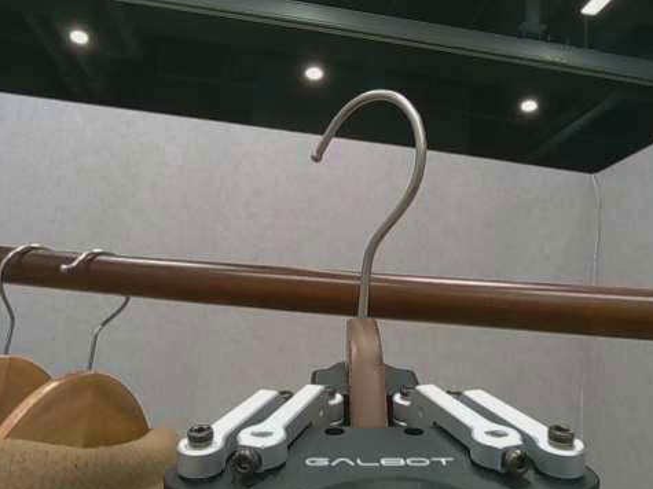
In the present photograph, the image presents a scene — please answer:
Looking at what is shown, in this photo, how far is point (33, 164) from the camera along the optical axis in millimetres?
948

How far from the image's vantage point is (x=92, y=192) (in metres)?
0.949

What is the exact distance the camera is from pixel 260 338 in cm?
95.7

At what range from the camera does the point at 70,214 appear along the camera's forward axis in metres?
0.941

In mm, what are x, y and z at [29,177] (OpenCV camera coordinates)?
(-514, -115, 944)

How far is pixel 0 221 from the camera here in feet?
3.056

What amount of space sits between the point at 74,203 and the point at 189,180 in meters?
0.199

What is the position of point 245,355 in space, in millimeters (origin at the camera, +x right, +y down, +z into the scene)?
(-142, 196, 951)

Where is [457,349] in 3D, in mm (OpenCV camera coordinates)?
(239, 193, 978)

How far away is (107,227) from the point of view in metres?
0.941

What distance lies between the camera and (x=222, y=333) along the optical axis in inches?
37.41

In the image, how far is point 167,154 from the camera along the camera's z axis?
3.179 feet

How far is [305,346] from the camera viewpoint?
3.142 feet
